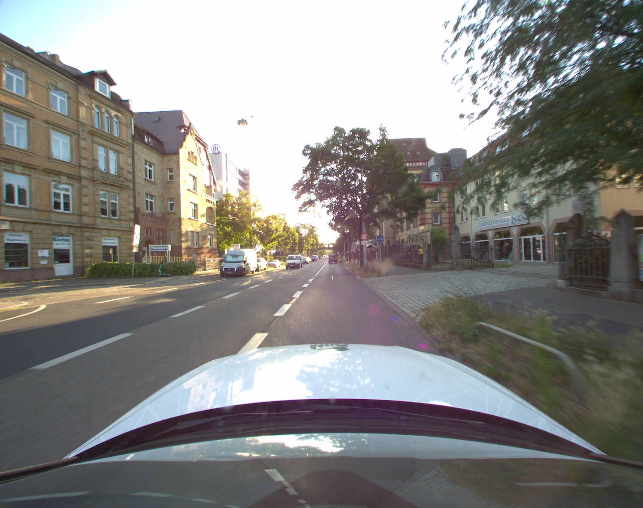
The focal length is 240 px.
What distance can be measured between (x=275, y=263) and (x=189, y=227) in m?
12.5

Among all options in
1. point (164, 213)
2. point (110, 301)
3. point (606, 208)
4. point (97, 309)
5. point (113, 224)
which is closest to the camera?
point (97, 309)

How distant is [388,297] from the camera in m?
8.25

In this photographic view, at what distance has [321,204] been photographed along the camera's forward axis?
26695mm

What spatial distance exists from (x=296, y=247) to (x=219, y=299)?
1955 inches

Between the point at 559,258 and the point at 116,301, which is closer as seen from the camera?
the point at 559,258

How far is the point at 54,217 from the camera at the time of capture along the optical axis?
17849mm

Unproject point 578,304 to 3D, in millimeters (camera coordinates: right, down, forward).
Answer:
(5745, 1176, 5469)

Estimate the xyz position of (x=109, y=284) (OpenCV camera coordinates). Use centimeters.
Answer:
(-1435, 211, 1595)

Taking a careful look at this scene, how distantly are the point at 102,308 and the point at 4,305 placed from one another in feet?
16.6

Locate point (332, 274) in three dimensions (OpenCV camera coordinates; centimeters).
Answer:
(53, 174, 1903)

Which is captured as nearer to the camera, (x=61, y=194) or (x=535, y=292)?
(x=535, y=292)

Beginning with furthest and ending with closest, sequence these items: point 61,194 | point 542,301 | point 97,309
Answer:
point 61,194
point 97,309
point 542,301

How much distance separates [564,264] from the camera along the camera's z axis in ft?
22.9

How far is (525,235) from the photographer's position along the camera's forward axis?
862 inches

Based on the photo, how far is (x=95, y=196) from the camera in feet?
67.1

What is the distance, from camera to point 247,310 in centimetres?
685

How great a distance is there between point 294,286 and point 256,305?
475 cm

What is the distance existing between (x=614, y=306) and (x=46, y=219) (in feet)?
96.5

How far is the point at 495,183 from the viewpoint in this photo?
7350 millimetres

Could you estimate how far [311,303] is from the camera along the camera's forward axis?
7522mm

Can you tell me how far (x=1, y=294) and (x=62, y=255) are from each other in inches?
551

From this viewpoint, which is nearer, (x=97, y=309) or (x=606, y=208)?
(x=97, y=309)
